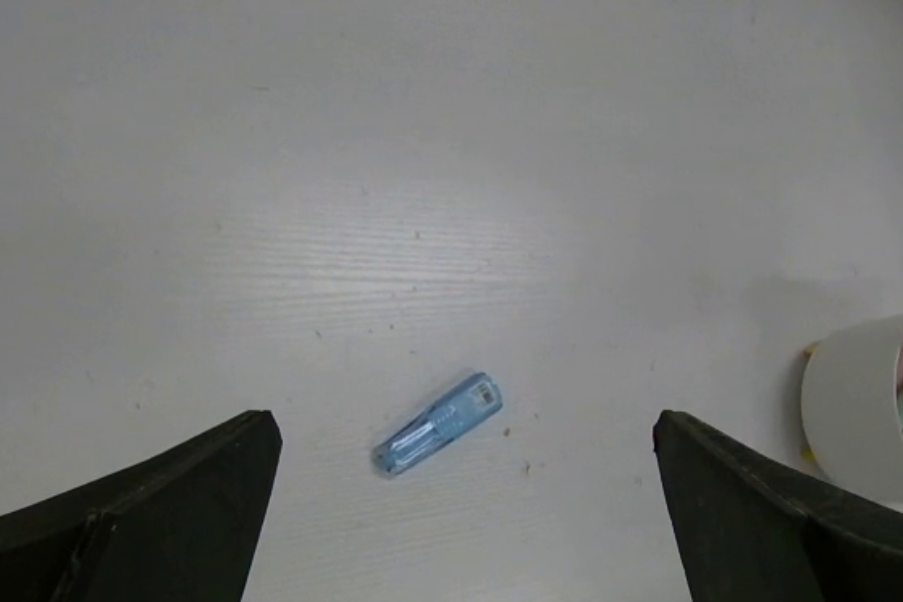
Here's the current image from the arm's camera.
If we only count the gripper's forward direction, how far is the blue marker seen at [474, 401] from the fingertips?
13.6 centimetres
